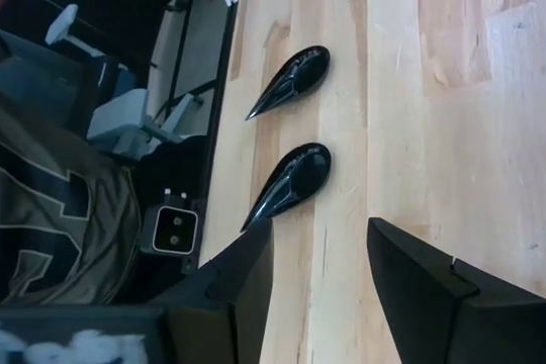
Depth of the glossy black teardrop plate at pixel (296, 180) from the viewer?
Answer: 0.269 m
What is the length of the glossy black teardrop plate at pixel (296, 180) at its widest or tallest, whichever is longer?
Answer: 0.096 m
